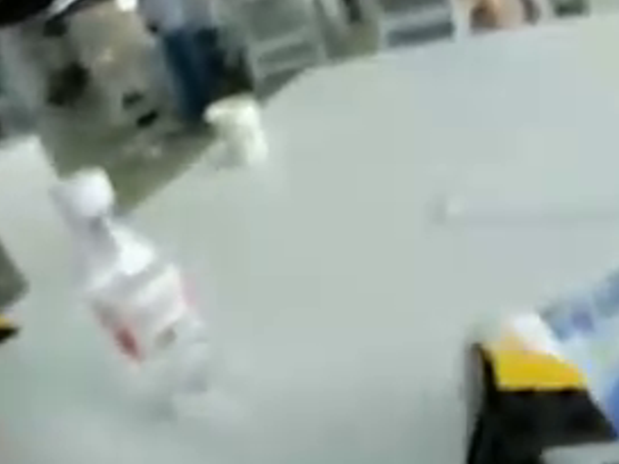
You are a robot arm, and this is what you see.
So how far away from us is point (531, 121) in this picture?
50.4 centimetres
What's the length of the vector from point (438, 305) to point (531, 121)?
28.9 centimetres
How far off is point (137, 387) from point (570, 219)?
36.0 centimetres
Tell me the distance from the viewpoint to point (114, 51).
480.2 centimetres
